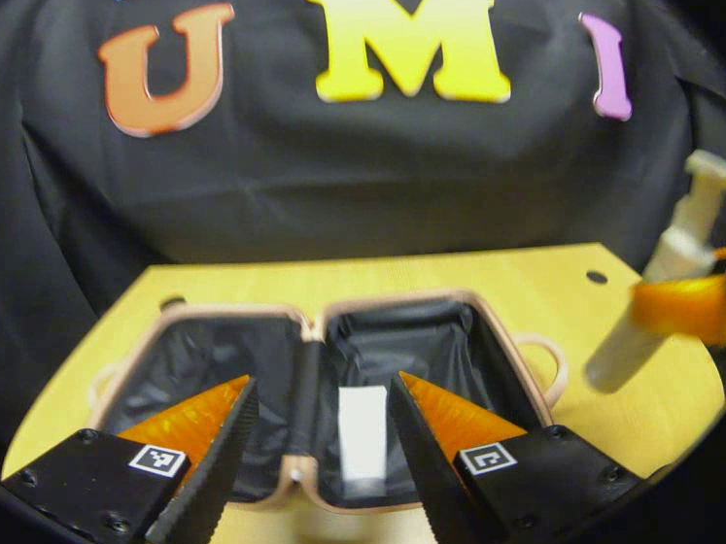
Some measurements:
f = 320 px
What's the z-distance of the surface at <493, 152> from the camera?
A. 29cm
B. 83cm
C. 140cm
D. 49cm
D
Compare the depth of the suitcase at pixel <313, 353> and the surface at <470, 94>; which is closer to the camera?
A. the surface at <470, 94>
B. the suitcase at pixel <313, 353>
B
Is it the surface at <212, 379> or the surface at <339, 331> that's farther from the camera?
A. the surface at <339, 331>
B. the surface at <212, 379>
A
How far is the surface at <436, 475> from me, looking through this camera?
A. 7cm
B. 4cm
A
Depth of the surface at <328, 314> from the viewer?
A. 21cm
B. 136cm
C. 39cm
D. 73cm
C
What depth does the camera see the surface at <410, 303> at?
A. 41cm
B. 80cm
A
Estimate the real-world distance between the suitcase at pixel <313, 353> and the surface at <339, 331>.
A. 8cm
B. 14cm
A
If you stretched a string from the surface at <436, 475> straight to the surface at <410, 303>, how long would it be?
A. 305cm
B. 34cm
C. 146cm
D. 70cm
B
